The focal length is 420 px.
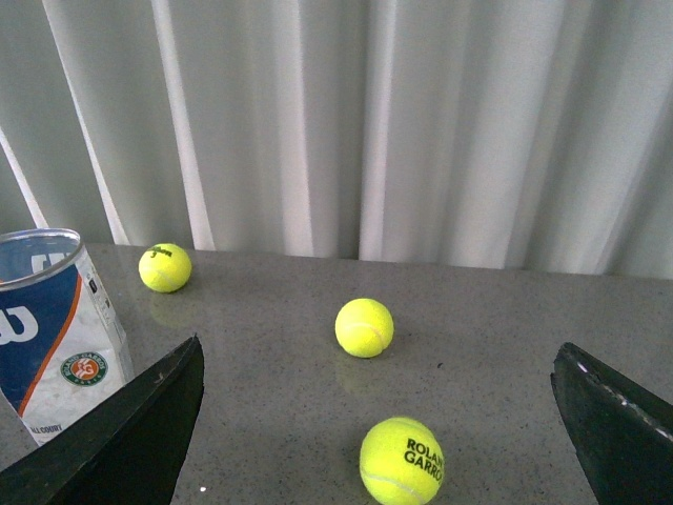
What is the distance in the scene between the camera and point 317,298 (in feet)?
1.942

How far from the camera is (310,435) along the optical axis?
0.394 metres

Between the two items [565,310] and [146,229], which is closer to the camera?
[565,310]

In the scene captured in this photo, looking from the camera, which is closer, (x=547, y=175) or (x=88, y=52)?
(x=88, y=52)

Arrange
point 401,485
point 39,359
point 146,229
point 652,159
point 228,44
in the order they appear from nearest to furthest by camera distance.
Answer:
point 39,359
point 401,485
point 228,44
point 652,159
point 146,229

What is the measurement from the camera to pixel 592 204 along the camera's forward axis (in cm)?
62.0

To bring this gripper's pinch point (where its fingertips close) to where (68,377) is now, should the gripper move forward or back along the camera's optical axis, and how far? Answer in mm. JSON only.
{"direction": "forward", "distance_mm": 175}

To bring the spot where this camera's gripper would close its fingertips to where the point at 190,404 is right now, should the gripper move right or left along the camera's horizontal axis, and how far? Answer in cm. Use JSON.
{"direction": "left", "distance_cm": 4.0}

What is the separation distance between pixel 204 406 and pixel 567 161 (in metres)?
0.592

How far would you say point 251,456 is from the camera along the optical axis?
374 millimetres

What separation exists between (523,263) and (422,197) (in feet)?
0.733

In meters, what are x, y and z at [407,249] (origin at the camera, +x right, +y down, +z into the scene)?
(0.115, -0.013, 0.687)

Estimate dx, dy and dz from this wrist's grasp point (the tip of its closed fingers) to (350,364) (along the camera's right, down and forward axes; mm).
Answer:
(8, 99, 375)

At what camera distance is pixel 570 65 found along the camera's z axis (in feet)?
1.756

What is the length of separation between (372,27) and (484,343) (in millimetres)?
418

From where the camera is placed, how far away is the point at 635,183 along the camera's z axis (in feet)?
1.941

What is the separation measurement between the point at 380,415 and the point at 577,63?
1.655ft

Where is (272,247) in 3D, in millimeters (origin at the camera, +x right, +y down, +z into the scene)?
(-110, -17, 720)

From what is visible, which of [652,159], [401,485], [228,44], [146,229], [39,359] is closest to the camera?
[39,359]

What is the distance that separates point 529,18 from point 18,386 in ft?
1.989

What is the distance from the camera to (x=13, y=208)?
70.9 cm

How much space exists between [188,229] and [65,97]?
0.257m

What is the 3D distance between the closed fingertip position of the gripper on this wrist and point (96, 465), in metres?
0.059

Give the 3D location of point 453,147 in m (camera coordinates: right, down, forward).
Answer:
(0.169, -0.160, 0.607)

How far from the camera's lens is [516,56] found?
20.24 inches

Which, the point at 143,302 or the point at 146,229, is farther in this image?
the point at 146,229

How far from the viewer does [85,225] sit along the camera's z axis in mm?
729
